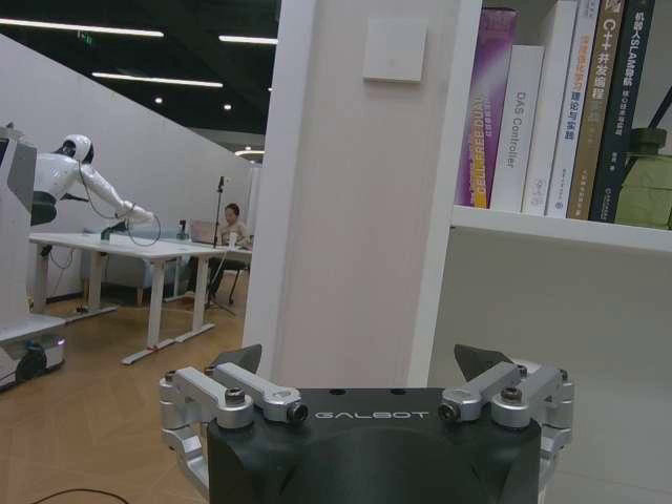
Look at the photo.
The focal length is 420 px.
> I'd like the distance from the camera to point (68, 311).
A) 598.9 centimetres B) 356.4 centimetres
B)
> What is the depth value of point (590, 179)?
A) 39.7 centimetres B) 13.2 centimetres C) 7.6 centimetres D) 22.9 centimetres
A)
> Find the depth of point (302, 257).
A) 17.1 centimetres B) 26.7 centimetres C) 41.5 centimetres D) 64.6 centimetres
D)
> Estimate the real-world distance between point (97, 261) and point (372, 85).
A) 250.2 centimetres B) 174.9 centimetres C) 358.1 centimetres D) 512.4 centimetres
C)
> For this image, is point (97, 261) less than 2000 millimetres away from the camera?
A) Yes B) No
B)
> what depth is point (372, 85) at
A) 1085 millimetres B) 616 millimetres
B)
